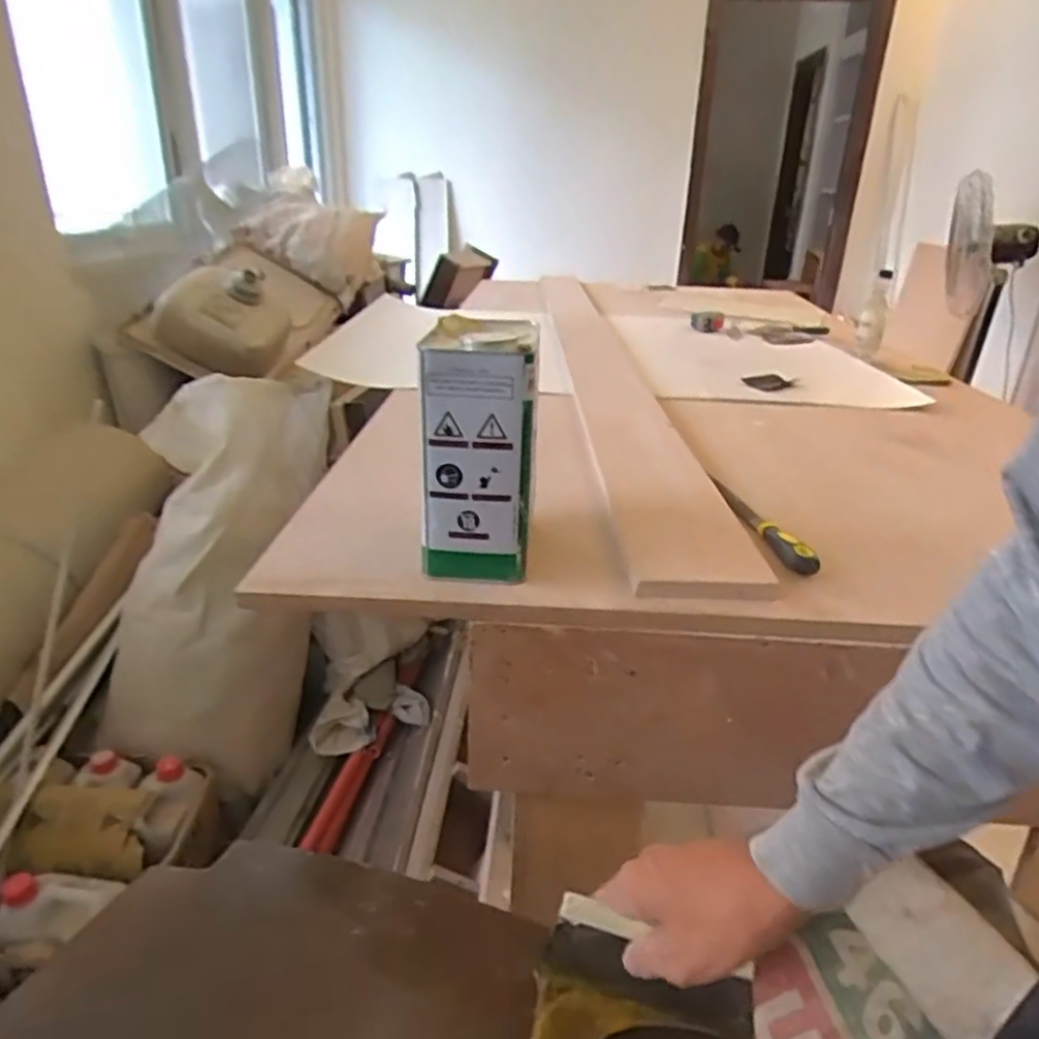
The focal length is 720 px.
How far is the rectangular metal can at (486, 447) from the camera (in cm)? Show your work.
Endpoints: (477, 317), (477, 581)
True size: about 26.6 cm
Apparent size = 581 - 317 = 264 px
Distance = focal length * true size / apparent size = 720 * 26.6 / 264 = 72.5 cm
